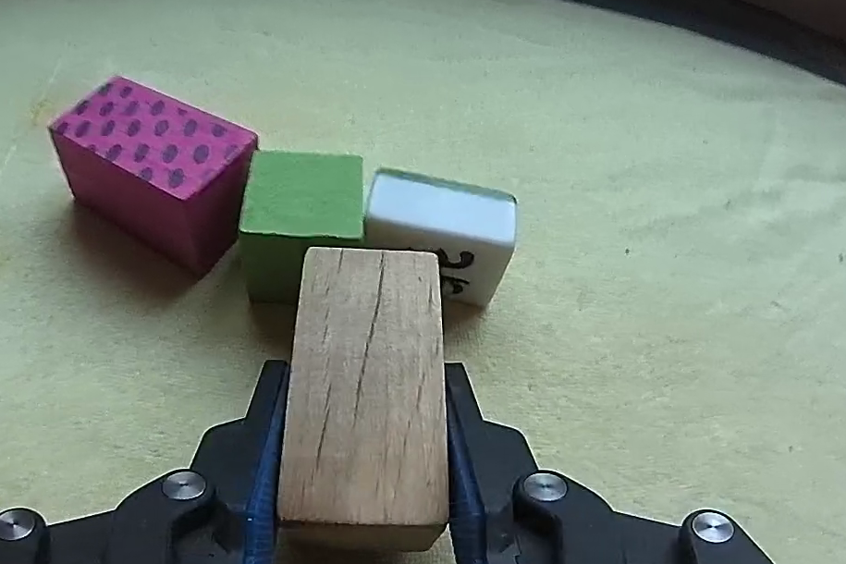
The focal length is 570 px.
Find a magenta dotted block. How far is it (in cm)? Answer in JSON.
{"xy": [151, 168], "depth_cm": 13.8}
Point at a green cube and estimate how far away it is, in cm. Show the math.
Location: (300, 219)
Edges: (298, 284), (306, 152)
Size in the image = √((306 − 298)² + (284 − 152)²) = 132 px
Actual size ≈ 3.3 cm
Distance = focal length × actual size / size in the image = 570 × 3.3 / 132 = 14.2 cm
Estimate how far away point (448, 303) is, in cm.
15.4
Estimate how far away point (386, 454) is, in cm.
9.3
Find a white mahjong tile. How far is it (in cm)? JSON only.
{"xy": [442, 228], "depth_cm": 13.6}
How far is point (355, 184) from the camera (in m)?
0.139
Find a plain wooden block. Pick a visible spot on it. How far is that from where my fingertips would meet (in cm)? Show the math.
Where the fingertips would meet: at (357, 376), depth ≈ 13.1 cm
Plain wooden block: at (366, 390), depth ≈ 10.1 cm
Ahead = object depth − fingertip depth = 10.1 − 13.1 = -3.0 cm
Right of the fingertips ≈ 0.2 cm
Down from the fingertips ≈ -0.5 cm
Distance = √(ahead² + right² + down²) = √((-3.0)² + 0.2² + (-0.5)²) = 3.0 cm
